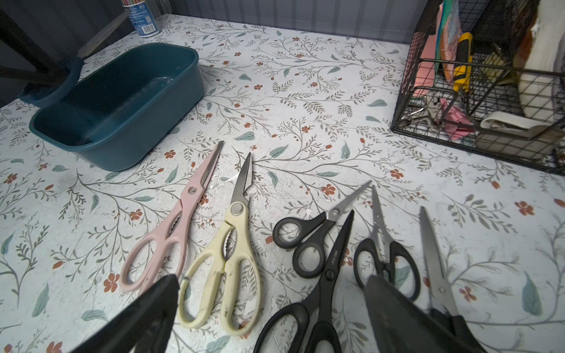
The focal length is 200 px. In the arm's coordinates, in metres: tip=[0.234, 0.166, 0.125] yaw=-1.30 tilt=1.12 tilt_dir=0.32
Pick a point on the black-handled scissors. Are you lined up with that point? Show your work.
Black-handled scissors: pixel (307, 226)
Where the gripper would land, going straight down: (285, 310)
Error right in the image ≈ 0.026 m
Error up in the image ≈ 0.073 m
Image right, in the arm's axes = (cos(yaw), sin(yaw)) = (cos(-1.30), sin(-1.30)) = (0.267, -0.964)
Image up, in the arm's axes = (-sin(yaw), cos(yaw)) = (0.964, 0.267)
Move = error right × image right + error up × image up = 0.026 × (0.267, -0.964) + 0.073 × (0.964, 0.267) = (0.077, -0.006) m
New position = tip + move = (0.234, 0.166) + (0.077, -0.006) = (0.311, 0.160) m
Length of the move = √(0.077² + (-0.006)²) = 0.077 m
Lined up (within 0.02 m)? 0.077 ≥ 0.02, so no
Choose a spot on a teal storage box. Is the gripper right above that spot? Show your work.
Teal storage box: pixel (122, 108)
Where the gripper would land, going straight down: (285, 310)
Error right in the image ≈ -0.308 m
Error up in the image ≈ 0.307 m
Image right, in the arm's axes = (cos(yaw), sin(yaw)) = (cos(-1.30), sin(-1.30)) = (0.267, -0.964)
Image up, in the arm's axes = (-sin(yaw), cos(yaw)) = (0.964, 0.267)
Move = error right × image right + error up × image up = -0.308 × (0.267, -0.964) + 0.307 × (0.964, 0.267) = (0.214, 0.379) m
New position = tip + move = (0.234, 0.166) + (0.214, 0.379) = (0.448, 0.545) m
Length of the move = √(0.214² + 0.379²) = 0.435 m
Lined up (within 0.02 m)? 0.435 ≥ 0.02, so no
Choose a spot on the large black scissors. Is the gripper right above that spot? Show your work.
Large black scissors: pixel (393, 250)
Where the gripper would land, going straight down: (285, 310)
Error right in the image ≈ 0.112 m
Error up in the image ≈ 0.047 m
Image right, in the arm's axes = (cos(yaw), sin(yaw)) = (cos(-1.30), sin(-1.30)) = (0.267, -0.964)
Image up, in the arm's axes = (-sin(yaw), cos(yaw)) = (0.964, 0.267)
Move = error right × image right + error up × image up = 0.112 × (0.267, -0.964) + 0.047 × (0.964, 0.267) = (0.075, -0.095) m
New position = tip + move = (0.234, 0.166) + (0.075, -0.095) = (0.309, 0.071) m
Length of the move = √(0.075² + (-0.095)²) = 0.121 m
Lined up (within 0.02 m)? 0.121 ≥ 0.02, so no
